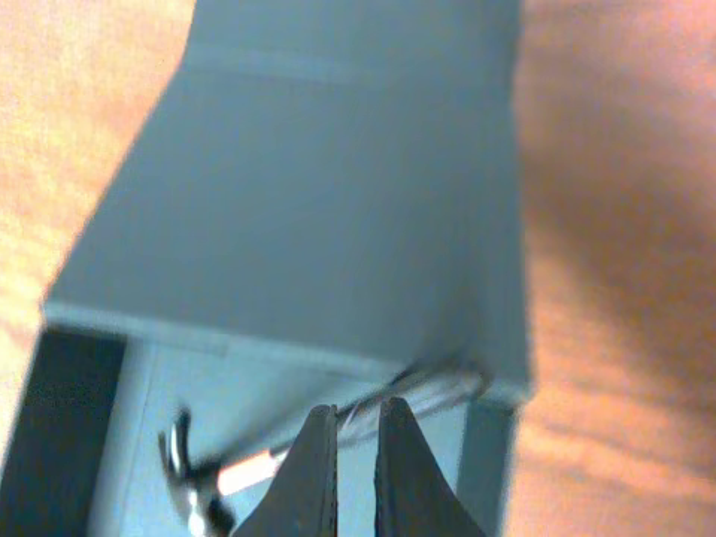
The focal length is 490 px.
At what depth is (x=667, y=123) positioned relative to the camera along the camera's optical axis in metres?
0.29

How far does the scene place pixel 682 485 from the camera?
0.858 feet

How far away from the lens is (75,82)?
0.937 feet

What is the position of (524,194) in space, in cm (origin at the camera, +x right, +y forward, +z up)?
(9.4, 28.1, 4.2)

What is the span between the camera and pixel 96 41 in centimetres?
28.9

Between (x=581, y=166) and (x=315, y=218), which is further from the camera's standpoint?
(x=581, y=166)

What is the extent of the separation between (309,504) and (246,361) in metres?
0.21

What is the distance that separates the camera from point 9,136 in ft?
0.92

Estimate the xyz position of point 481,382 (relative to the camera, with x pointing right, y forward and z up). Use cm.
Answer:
(4.7, 18.7, -4.3)

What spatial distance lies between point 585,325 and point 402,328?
129 millimetres

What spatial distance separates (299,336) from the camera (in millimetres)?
194

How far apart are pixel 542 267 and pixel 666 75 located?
5.42 inches

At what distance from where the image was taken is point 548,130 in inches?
11.24

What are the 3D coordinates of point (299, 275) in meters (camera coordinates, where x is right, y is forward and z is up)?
(-0.027, 0.215, -0.003)

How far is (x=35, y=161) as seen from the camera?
10.98 inches

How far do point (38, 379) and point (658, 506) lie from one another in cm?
30.6

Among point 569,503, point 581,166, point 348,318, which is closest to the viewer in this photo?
point 348,318

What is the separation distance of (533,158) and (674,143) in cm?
8.1

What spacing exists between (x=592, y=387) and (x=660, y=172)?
0.13m

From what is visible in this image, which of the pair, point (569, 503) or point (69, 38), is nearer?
point (569, 503)

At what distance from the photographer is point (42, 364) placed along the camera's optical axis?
193mm

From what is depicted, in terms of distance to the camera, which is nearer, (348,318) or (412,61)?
(348,318)

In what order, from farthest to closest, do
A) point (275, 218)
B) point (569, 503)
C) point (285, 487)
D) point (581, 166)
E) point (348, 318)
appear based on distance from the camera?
point (581, 166) > point (569, 503) > point (275, 218) > point (348, 318) > point (285, 487)
